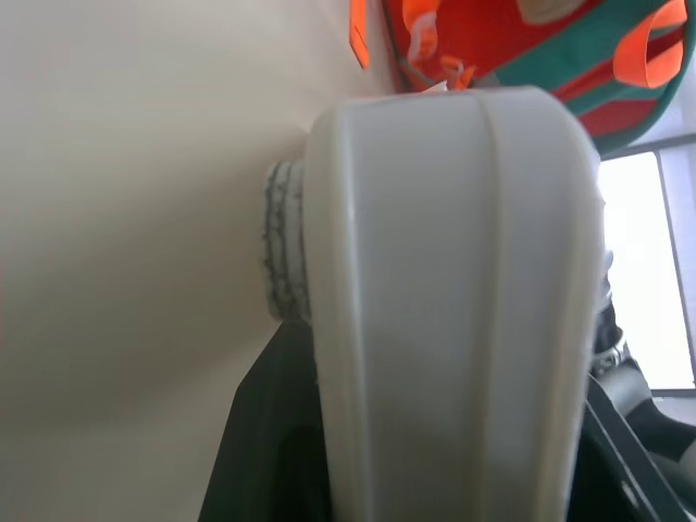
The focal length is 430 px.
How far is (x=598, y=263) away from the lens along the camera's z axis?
5.6cm

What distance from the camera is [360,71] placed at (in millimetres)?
250

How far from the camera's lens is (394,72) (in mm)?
299

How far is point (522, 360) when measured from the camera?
2.30 inches

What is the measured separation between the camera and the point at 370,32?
26.2cm
